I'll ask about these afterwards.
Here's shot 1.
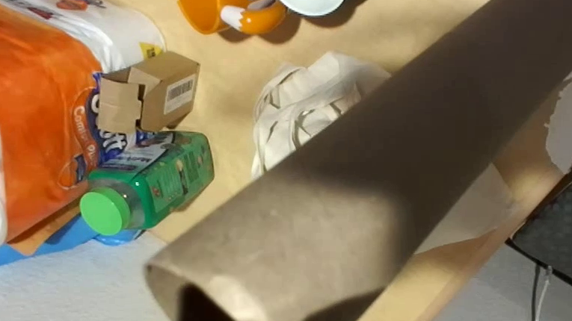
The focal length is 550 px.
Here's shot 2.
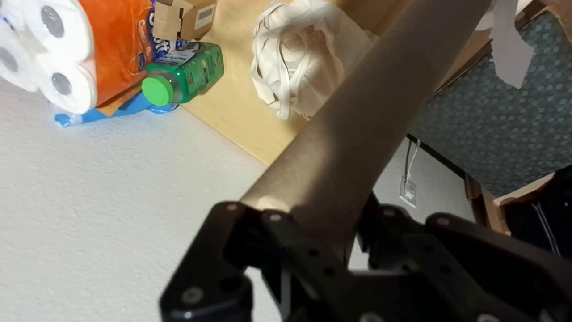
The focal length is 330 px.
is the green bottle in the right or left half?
left
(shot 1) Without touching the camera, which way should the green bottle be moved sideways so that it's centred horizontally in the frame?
right
